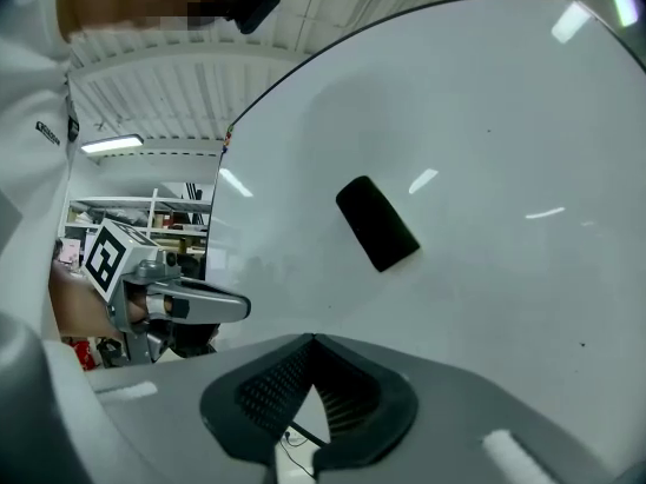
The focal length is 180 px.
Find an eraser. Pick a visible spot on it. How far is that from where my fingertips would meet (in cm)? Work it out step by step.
Where the fingertips would meet: at (305, 328), depth ~ 10.7 cm
Eraser: at (375, 224), depth ~ 22.6 cm
Ahead = object depth - fingertip depth = 22.6 - 10.7 = 11.9 cm
Right of the fingertips ~ 8.5 cm
Down from the fingertips ~ -8.0 cm
Total distance = sqrt(ahead**2 + right**2 + down**2) = sqrt(11.9**2 + 8.5**2 + (-8.0)**2) = 16.7 cm
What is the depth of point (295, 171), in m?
0.342
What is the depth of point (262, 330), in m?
0.340
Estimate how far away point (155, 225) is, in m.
2.286
